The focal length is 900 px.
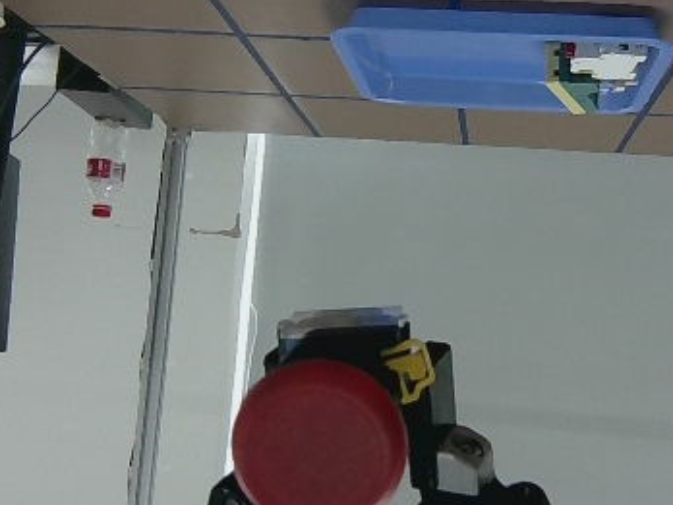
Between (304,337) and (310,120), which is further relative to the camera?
(310,120)

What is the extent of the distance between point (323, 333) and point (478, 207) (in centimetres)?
235.3

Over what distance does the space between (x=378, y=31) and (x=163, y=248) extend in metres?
0.719

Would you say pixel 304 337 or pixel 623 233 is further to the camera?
pixel 623 233

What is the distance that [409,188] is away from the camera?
8.606ft

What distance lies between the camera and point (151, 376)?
148.2 centimetres

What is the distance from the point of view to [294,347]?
0.895 ft

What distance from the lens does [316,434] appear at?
0.227 metres

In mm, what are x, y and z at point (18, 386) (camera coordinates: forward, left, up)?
(2785, 952, -401)

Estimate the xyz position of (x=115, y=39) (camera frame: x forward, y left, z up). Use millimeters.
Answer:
(1062, 254, 245)

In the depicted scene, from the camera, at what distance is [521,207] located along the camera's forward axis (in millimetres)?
2558

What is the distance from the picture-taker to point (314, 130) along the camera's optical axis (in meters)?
1.426

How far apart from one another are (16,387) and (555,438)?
1606 mm

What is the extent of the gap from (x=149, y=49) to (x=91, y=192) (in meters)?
0.498

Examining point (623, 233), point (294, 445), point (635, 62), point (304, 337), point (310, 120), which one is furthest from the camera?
point (623, 233)

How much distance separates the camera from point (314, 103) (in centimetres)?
126.4

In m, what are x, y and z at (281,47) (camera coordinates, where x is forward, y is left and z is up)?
(1.025, 0.062, 0.231)

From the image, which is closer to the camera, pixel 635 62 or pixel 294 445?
pixel 294 445

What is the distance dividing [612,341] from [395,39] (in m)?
1.750

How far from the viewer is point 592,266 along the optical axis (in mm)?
2508

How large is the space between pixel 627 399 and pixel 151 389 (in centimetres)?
149.5

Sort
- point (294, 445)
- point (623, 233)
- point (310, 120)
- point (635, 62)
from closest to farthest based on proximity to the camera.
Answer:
1. point (294, 445)
2. point (635, 62)
3. point (310, 120)
4. point (623, 233)

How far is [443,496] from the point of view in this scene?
279 mm
